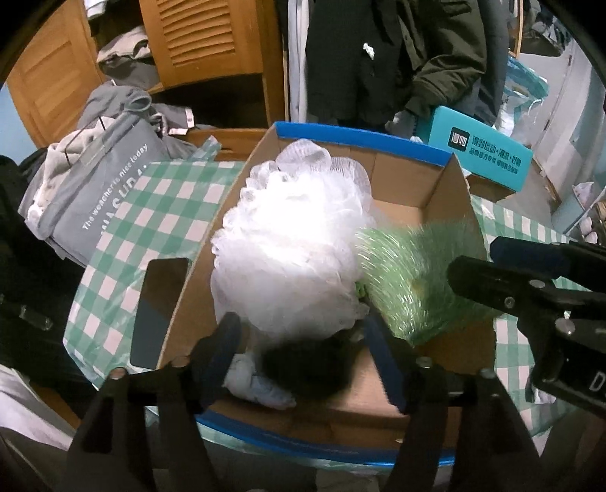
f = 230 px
I want to know how far pixel column 404, row 211 is from the camera. Tell me briefly. Answer: Its depth is about 30.8 cm.
I want to know how far pixel column 351, row 279 is from the camera. Tell me briefly. Answer: Its depth is about 14.8 cm.
I want to know how far pixel column 212, row 70 is from the camera. Tell me briefly. Answer: Its depth is about 48.7 cm.
I want to know how far pixel column 121, row 153 is from the camera. Tell me briefly. Answer: Its depth is about 33.1 cm.
I want to know how far pixel column 449, row 113 is from the camera. Tell me briefly. Answer: Its depth is about 36.3 cm.
I want to know how far pixel column 454, row 111 is from the camera. Tell me briefly. Answer: Its depth is about 35.5 cm.
How far is pixel column 222, row 139 from me, looking through this camera? Tell me briefly. Answer: Pixel column 222, row 139 sits about 73.4 cm away.
